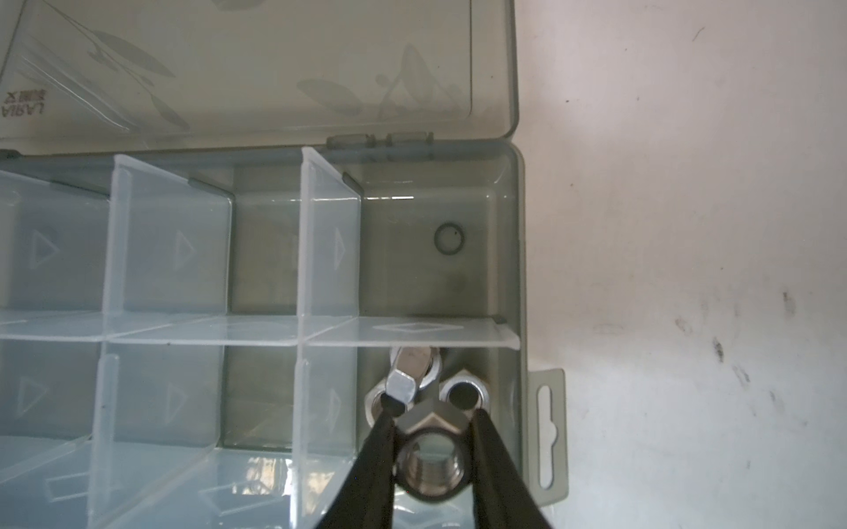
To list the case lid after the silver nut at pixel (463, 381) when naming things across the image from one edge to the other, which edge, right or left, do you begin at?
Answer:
right
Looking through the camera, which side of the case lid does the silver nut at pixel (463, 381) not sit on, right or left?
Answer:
left
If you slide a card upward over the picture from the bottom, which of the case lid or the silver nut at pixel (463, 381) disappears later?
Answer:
the case lid
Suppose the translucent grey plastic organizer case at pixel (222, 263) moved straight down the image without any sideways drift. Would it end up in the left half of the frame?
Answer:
yes
